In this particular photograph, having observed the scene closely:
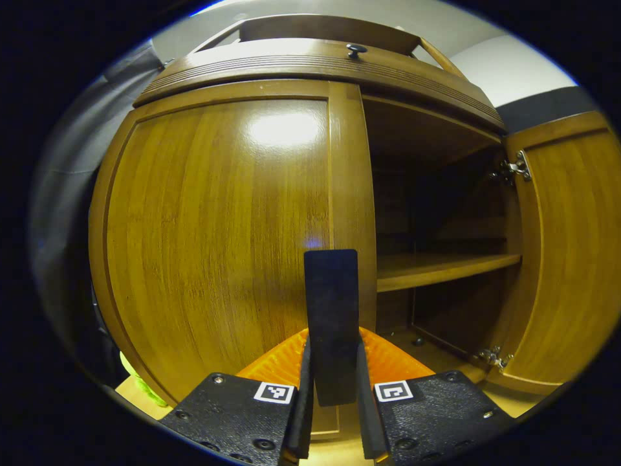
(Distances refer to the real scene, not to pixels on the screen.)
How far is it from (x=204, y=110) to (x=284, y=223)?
0.471 feet

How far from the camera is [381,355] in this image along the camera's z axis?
0.291 feet

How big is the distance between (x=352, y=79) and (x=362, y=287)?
0.226 meters

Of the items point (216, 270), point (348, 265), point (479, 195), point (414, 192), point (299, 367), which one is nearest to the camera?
point (299, 367)

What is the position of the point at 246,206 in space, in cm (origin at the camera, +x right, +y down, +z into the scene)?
(-4.5, -2.1, 14.1)

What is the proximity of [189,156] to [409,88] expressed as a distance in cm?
23.6

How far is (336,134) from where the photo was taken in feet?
0.490

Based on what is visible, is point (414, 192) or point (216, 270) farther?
point (414, 192)

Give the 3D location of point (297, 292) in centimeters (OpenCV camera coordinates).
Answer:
(-1.0, 4.8, 14.2)

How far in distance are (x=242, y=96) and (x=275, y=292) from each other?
0.626 ft

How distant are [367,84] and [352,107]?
5.5 centimetres

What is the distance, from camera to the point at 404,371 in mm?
69

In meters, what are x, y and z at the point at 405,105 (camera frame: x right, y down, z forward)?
(0.105, -0.171, 0.178)

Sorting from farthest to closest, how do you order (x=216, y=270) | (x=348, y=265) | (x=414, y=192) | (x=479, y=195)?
1. (x=414, y=192)
2. (x=479, y=195)
3. (x=216, y=270)
4. (x=348, y=265)

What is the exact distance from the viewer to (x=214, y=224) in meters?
0.137

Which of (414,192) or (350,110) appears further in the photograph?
(414,192)

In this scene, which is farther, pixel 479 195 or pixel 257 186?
pixel 479 195

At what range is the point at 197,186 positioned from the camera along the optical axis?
0.136 m

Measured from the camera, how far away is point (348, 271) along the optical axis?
0.110m

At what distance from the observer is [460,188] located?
12.56 inches

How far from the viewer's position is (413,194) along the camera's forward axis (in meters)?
0.485

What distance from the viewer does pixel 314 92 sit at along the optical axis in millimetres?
150

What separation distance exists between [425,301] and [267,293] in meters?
0.486
